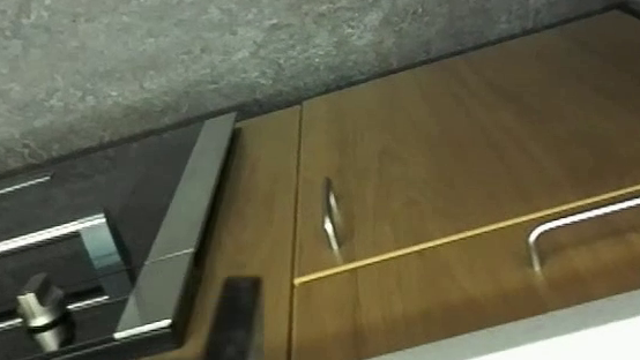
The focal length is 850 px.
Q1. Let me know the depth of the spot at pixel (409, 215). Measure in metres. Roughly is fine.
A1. It's 0.70m away.

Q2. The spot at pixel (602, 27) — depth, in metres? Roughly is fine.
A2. 1.07m.

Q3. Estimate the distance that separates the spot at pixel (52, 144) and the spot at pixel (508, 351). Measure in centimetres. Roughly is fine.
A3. Best guess: 95cm.

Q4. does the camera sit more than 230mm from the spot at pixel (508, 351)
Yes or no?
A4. yes

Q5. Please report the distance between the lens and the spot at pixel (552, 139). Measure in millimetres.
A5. Maybe 764mm.

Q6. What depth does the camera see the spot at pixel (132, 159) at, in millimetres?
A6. It's 1069mm away.

